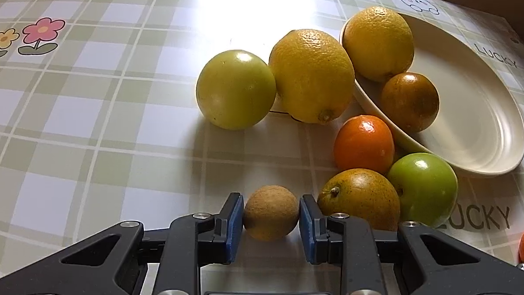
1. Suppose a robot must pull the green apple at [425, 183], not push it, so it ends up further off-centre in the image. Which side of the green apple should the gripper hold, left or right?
right
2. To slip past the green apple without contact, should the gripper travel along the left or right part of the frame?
left
